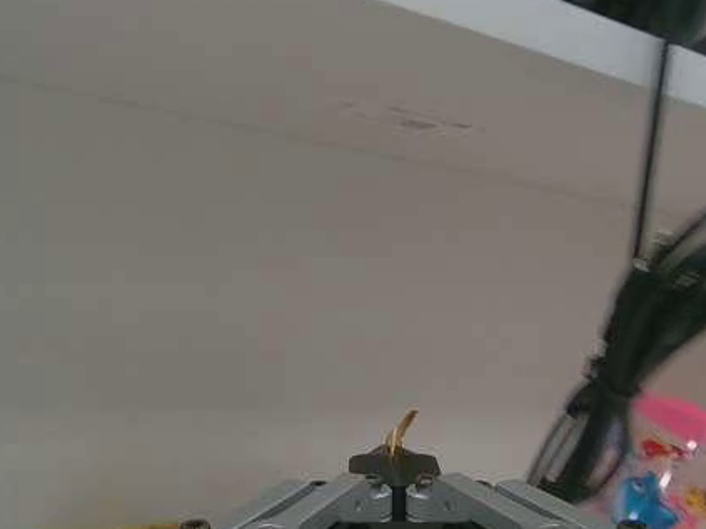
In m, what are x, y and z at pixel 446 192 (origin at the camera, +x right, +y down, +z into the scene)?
(0.074, -0.055, 0.521)

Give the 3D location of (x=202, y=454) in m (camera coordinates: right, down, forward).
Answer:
(-0.105, 0.134, 0.452)

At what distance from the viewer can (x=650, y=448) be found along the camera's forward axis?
0.546 metres

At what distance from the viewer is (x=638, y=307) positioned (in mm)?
208

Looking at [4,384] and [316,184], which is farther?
[316,184]

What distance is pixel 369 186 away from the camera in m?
0.495

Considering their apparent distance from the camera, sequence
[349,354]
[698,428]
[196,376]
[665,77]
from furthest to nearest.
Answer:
[698,428], [349,354], [196,376], [665,77]

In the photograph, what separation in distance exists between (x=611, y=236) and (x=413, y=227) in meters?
0.198

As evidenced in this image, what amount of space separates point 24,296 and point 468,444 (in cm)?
35.4

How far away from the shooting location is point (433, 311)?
1.732ft

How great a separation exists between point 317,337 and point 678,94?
0.293m

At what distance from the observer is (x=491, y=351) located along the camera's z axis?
0.547m

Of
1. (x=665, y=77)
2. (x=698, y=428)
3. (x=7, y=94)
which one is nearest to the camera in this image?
(x=665, y=77)

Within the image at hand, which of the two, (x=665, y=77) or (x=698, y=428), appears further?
(x=698, y=428)

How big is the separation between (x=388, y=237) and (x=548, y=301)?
17.0 cm

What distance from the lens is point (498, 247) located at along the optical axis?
0.542 m

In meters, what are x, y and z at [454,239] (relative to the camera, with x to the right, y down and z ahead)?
(0.082, -0.019, 0.529)

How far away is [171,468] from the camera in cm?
44.2

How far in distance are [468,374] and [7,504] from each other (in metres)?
0.346

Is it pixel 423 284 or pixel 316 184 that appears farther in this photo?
pixel 423 284

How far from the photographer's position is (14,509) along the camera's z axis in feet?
1.322

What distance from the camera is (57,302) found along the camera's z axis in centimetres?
40.7

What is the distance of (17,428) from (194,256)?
154 mm
